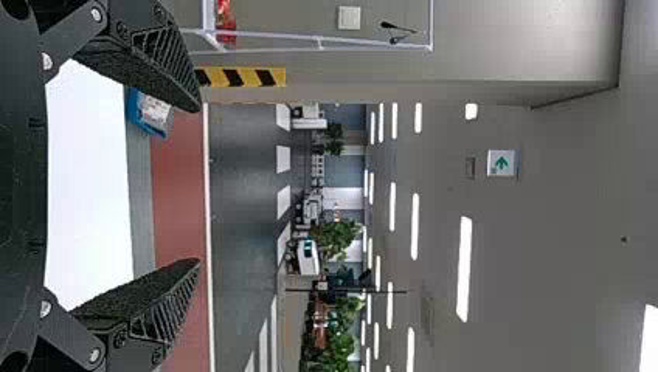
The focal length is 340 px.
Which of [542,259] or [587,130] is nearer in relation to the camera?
[587,130]

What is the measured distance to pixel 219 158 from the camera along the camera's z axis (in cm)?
333.0

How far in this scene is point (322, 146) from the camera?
13.155 meters

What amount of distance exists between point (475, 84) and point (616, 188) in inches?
39.12

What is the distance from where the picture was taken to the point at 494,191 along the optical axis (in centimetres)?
334.1

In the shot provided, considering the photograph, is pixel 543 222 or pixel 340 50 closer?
pixel 340 50

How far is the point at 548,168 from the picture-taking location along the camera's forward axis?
251.0cm

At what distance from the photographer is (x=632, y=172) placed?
1804mm

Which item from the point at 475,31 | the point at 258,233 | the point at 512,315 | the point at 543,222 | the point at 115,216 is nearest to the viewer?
the point at 115,216

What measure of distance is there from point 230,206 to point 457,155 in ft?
9.494

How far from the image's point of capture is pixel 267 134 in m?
5.744

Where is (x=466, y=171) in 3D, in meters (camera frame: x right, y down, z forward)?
(1.631, -0.159, 3.991)

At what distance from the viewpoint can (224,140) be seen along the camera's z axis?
3466 millimetres

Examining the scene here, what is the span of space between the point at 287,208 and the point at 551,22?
6.812m

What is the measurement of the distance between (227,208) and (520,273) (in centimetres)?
286.1

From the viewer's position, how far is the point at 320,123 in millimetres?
9118

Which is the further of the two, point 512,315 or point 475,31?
point 512,315

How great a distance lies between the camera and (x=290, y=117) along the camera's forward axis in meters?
8.929

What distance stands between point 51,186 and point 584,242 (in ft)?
8.751

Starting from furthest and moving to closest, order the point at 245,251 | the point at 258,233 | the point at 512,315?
1. the point at 258,233
2. the point at 245,251
3. the point at 512,315

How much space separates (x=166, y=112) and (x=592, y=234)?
8.731 feet

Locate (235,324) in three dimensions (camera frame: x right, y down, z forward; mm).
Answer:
(-1084, 1618, 3858)

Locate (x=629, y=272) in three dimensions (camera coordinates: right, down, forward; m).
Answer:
(1.634, 0.477, 1.813)
